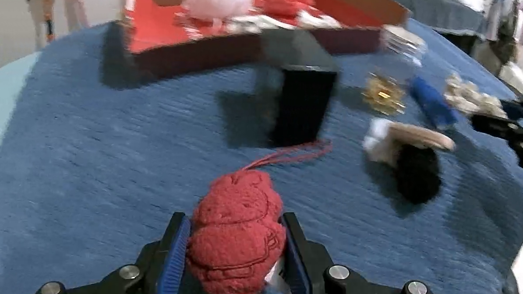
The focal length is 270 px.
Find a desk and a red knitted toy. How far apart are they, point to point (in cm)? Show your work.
Desk: pixel (80, 156), depth ≈ 18.7 cm
Red knitted toy: pixel (237, 238), depth ≈ 10.0 cm
Offset across the image ≈ 12.3 cm
Depth offset = 18.7 - 10.0 = 8.7 cm
Distance = √(offset across the image² + depth offset²) = √(12.3² + 8.7²) = 15.1 cm
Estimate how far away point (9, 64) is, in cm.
34.5
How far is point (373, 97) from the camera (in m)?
0.23
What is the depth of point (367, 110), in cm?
23.1
